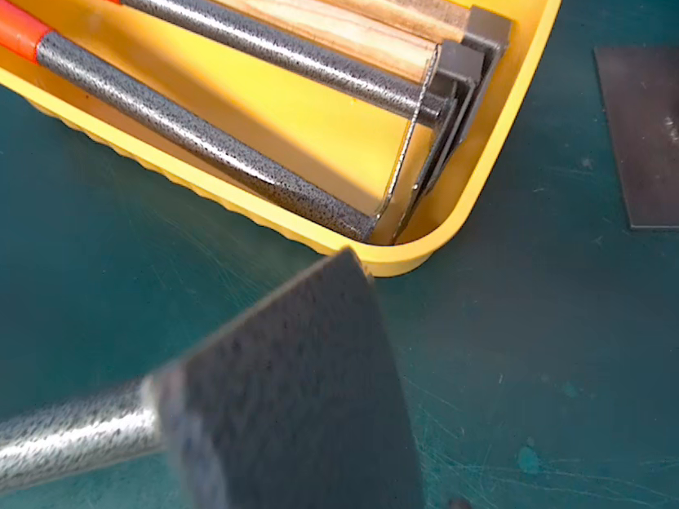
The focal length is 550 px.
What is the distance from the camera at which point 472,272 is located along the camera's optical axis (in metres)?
0.359

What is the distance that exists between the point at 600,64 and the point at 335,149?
0.699ft

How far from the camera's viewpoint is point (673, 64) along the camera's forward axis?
412mm

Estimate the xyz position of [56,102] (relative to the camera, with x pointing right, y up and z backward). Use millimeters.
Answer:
(-164, 83, -320)

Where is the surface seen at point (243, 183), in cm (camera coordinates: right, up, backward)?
(-5.8, 4.1, -33.7)

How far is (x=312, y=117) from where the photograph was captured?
1.336 ft

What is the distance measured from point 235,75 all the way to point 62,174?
144 mm

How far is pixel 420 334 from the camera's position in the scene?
34.4 cm

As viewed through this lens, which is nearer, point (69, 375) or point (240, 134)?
point (69, 375)

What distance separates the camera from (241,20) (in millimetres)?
368

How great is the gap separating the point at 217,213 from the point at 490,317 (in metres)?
0.194

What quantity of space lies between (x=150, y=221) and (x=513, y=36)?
27.7 centimetres

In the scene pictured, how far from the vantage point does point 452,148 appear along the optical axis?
34.5 cm

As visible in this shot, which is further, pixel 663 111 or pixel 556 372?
pixel 663 111

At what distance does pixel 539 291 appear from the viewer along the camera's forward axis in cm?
35.2

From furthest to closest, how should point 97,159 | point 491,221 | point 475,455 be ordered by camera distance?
point 97,159 > point 491,221 > point 475,455

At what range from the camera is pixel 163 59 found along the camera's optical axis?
1.420 feet

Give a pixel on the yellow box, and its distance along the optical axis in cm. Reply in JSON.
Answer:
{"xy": [550, 2], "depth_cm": 34.5}

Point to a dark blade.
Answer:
(304, 432)
